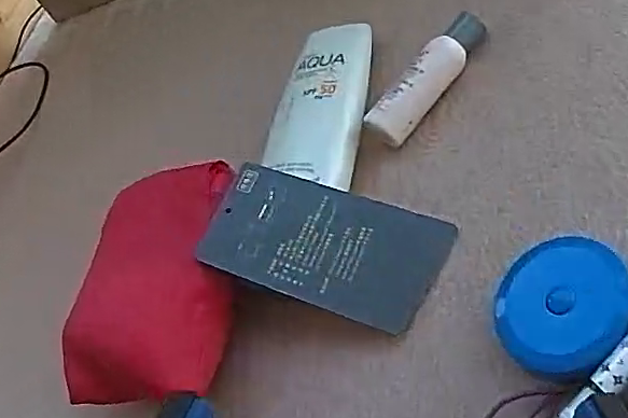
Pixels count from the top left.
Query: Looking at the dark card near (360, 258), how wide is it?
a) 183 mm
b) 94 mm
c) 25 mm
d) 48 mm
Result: d)
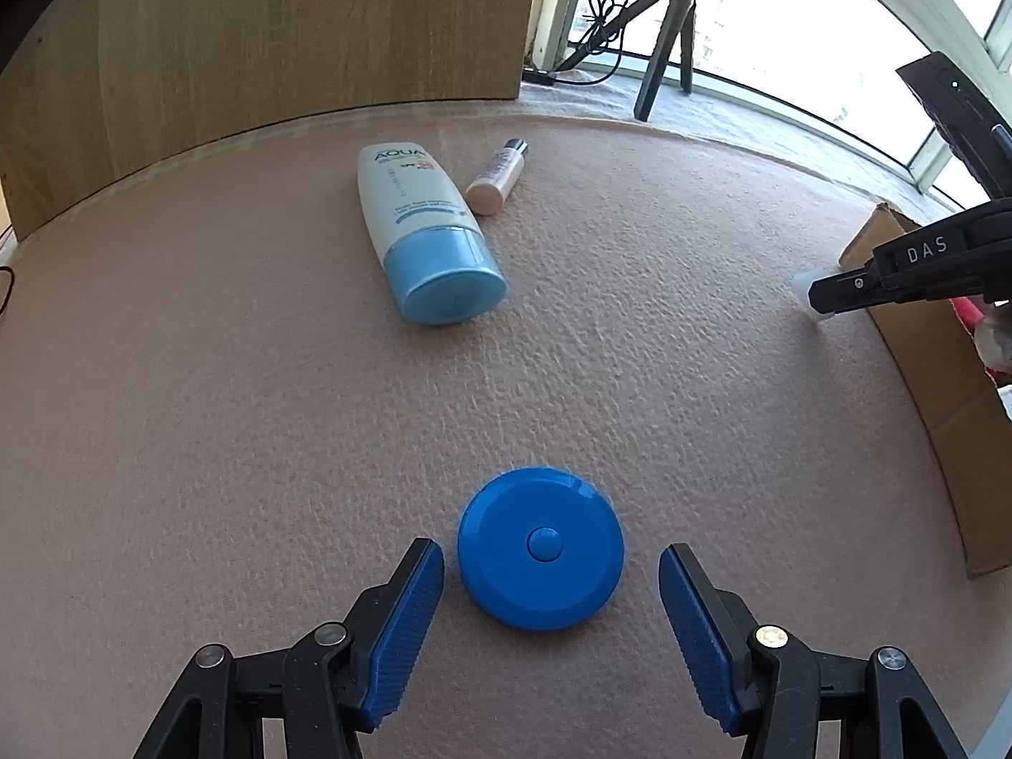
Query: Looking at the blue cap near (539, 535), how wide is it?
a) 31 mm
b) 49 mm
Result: b)
